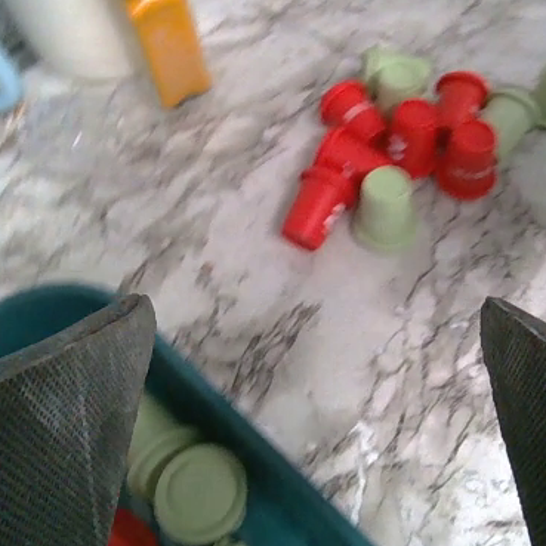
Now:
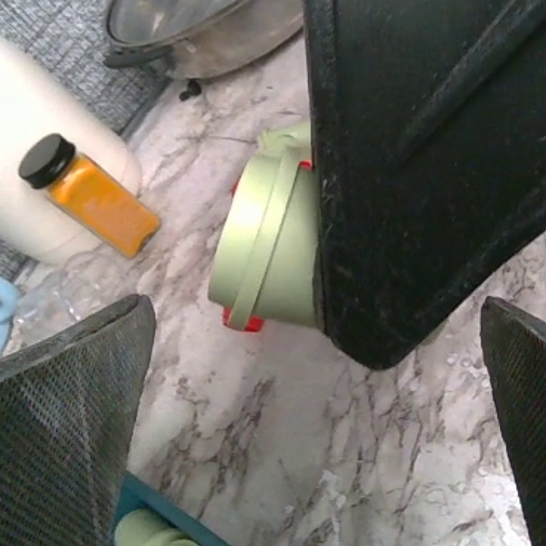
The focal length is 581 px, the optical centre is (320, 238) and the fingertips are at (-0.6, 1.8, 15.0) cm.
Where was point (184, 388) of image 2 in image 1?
[206, 277]
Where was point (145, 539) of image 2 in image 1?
[161, 429]
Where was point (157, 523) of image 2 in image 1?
[176, 416]
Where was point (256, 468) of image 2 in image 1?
[281, 392]
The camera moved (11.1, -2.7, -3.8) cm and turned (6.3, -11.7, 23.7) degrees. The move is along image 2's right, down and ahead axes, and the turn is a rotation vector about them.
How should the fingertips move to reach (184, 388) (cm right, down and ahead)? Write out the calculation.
Same point in image 1: (206, 277)
Lens distortion: small
Corrected for the turn = (206, 277) rotated by (-6.3, 11.7, -23.7) degrees = (360, 358)
Parallax in x = 360 − 184 = 176 px
Pixels from centre = 360 − 320 = 40 px
Depth = (focal length × move right − pixels from centre × move ahead) ÷ parallax = (581 × 11.1 − 40 × (-3.8)) ÷ 176 = (6449.1 − (-152)) ÷ 176 = 6601.1 ÷ 176 = 37.5 cm
Right of the camera = (x − centre x) × depth ÷ focal length = (184 − 320) × 37.5 ÷ 581 = -8.8 cm
Down from the camera = (y − centre y) × depth ÷ focal length = (388 − 238) × 37.5 ÷ 581 = 9.7 cm
From the fingertips = (right, down, depth) − fingertips = (-8.8, 9.7, 37.5) − (-0.6, 1.8, 15.0) = (-8.2, 7.9, 22.5) cm
Between the fingers? no
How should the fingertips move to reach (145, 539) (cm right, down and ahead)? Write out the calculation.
Same point in image 1: (161, 429)
Lens distortion: small
Corrected for the turn = (161, 429) rotated by (-6.3, 11.7, -23.7) degrees = (380, 522)
Parallax in x = 380 − 145 = 235 px
Pixels from centre = 380 − 320 = 60 px
Depth = (focal length × move right − pixels from centre × move ahead) ÷ parallax = (581 × 11.1 − 60 × (-3.8)) ÷ 235 = (6449.1 − (-228)) ÷ 235 = 6677.1 ÷ 235 = 28.4 cm
Right of the camera = (x − centre x) × depth ÷ focal length = (145 − 320) × 28.4 ÷ 581 = -8.6 cm
Down from the camera = (y − centre y) × depth ÷ focal length = (539 − 238) × 28.4 ÷ 581 = 14.7 cm
From the fingertips = (right, down, depth) − fingertips = (-8.6, 14.7, 28.4) − (-0.6, 1.8, 15.0) = (-8.0, 12.9, 13.4) cm
Between the fingers? no
